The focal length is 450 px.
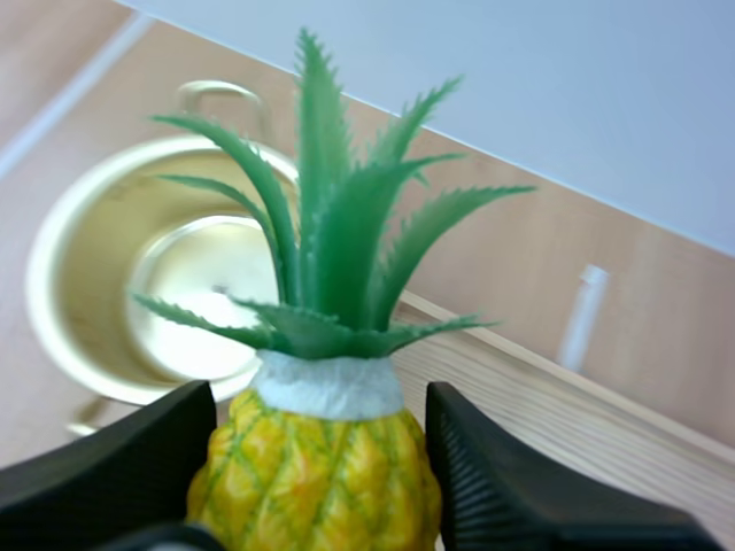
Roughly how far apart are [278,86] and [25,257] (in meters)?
0.237

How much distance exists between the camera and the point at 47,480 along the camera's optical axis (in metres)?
0.067

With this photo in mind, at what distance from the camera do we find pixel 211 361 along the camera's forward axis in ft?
0.948

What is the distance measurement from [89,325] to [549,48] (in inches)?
12.53

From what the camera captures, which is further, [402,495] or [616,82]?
[616,82]

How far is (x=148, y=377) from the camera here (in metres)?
0.260

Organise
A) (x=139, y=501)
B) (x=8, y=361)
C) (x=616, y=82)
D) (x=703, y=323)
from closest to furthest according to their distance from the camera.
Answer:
(x=139, y=501), (x=616, y=82), (x=8, y=361), (x=703, y=323)

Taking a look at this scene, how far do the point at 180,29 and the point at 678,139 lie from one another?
0.415 metres

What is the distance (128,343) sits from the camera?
28.0 centimetres

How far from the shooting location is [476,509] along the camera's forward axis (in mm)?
80

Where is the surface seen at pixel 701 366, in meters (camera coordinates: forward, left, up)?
(0.303, -0.227, -0.060)

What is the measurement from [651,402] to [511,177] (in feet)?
0.625

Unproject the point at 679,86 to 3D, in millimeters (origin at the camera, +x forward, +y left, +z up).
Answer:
(250, -175, 110)

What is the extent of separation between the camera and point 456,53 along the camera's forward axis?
0.993 feet

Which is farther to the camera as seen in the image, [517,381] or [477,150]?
[477,150]

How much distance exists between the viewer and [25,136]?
0.357 metres

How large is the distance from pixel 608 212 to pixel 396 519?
332mm

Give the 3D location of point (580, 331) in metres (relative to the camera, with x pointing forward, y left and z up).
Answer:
(0.310, -0.147, -0.036)

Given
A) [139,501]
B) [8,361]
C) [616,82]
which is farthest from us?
[8,361]

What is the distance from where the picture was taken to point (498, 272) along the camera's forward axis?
0.325 m

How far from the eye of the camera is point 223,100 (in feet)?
1.238

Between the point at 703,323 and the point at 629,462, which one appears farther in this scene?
the point at 703,323

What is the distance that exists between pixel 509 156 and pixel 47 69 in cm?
40.2
